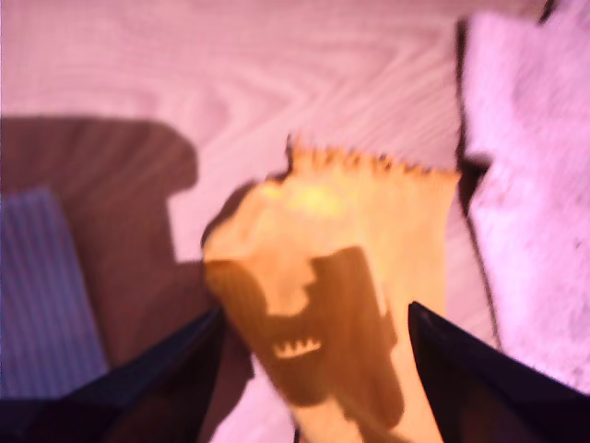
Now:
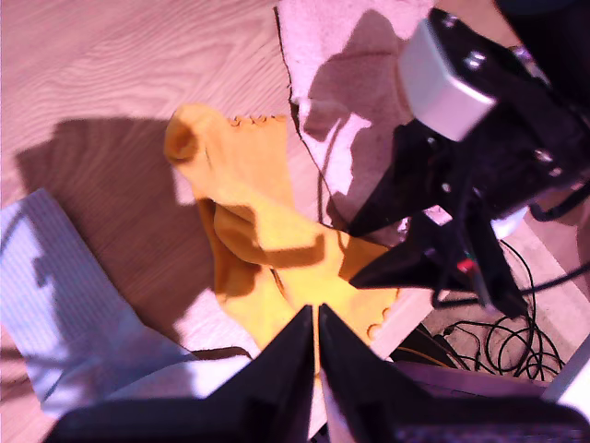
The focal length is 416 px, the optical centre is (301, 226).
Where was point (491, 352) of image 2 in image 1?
out of view
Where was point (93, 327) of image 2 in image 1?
out of view
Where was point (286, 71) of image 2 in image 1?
[457, 111]
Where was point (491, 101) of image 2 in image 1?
out of view
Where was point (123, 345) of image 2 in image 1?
out of view
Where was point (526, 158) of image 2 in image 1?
out of view
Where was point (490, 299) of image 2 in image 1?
out of view
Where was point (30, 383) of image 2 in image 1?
out of view
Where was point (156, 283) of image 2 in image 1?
hidden
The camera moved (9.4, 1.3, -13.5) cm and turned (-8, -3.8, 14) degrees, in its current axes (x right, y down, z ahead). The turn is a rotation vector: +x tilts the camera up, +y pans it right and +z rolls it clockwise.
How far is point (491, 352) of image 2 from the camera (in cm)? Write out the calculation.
In image 1: out of view, so can't triangulate
Depth by eye ≈ 118.7 cm
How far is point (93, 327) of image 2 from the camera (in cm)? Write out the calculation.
In image 1: out of view, so can't triangulate
Depth by eye ≈ 28.4 cm
